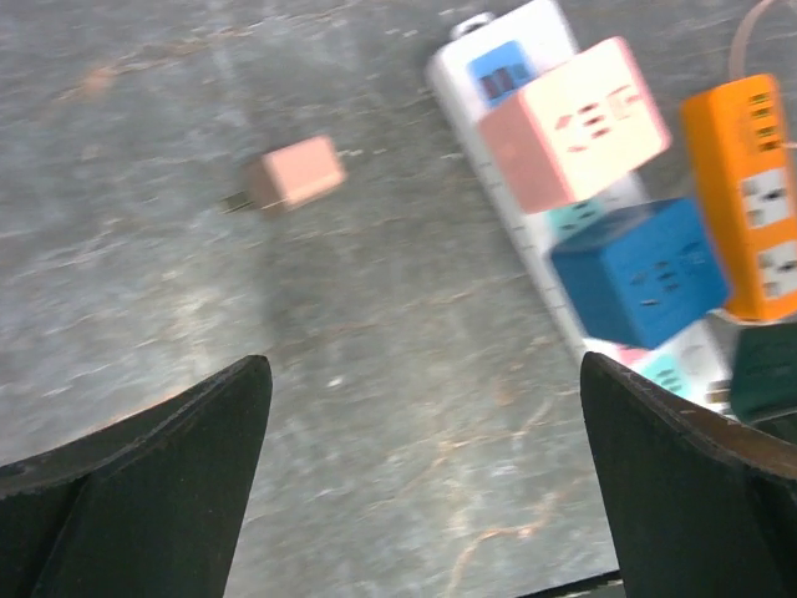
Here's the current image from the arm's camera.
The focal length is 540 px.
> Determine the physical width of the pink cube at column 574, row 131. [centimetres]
It measures about 7.8 cm.
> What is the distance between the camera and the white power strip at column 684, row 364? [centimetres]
Approximately 34.2 cm.
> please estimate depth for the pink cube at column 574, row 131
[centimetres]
Approximately 24.6 cm.
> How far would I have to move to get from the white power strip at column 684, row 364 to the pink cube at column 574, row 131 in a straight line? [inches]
They're about 7.1 in apart.
